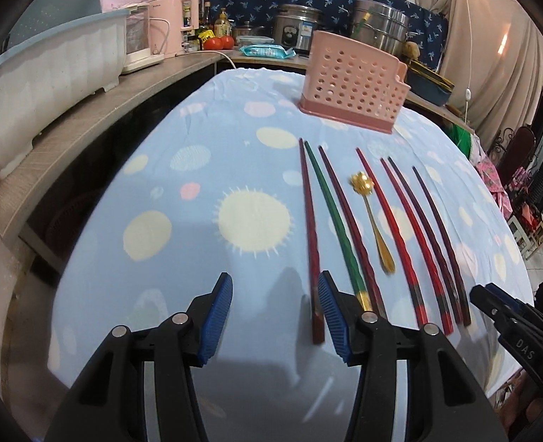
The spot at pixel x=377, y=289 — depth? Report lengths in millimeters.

Around 151 mm.

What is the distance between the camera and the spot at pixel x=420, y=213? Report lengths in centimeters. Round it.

Around 21 cm.

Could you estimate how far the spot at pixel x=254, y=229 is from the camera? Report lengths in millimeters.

Around 176 mm.

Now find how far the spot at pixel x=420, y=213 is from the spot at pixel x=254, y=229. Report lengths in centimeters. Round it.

Around 20 cm.

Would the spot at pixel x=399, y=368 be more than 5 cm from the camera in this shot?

Yes.

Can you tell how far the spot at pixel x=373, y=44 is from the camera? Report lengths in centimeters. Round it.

Around 62 cm.

